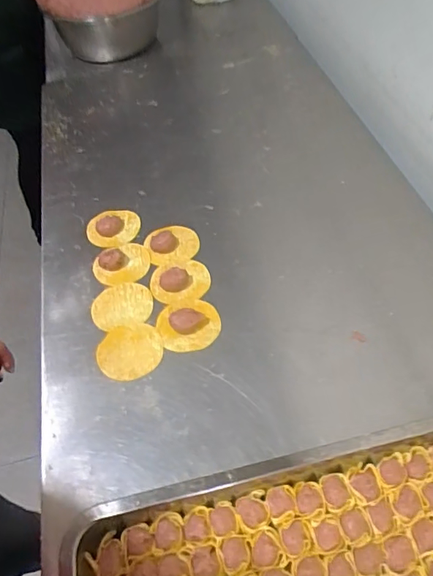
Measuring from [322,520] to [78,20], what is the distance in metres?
1.107

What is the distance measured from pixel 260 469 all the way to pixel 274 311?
0.719 ft

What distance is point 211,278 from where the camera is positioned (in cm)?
67.6

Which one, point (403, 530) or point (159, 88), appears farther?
point (159, 88)

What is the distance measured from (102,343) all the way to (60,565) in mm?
251

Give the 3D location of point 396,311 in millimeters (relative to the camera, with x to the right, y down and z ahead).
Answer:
(238, 31, 618)

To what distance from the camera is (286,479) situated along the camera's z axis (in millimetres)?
483

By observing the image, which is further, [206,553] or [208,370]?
[208,370]

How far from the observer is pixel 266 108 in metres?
0.891

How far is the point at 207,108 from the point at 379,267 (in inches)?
20.03

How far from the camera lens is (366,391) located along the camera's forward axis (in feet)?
1.817

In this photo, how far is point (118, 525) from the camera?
18.50 inches

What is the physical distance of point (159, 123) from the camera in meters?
0.922

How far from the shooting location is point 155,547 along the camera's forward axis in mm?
457

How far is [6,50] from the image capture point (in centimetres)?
122.7

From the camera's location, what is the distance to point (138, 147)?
0.880m

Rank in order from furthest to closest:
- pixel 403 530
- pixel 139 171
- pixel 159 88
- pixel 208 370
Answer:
1. pixel 159 88
2. pixel 139 171
3. pixel 208 370
4. pixel 403 530

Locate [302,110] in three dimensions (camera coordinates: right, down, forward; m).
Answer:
(0.163, -0.338, 0.866)

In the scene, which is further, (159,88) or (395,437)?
(159,88)

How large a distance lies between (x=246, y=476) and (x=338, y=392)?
0.507ft

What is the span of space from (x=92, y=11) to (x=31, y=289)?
3.025 feet

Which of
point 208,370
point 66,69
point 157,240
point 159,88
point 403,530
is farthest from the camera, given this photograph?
point 66,69

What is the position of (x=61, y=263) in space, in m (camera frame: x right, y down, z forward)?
(-0.240, -0.038, 0.723)
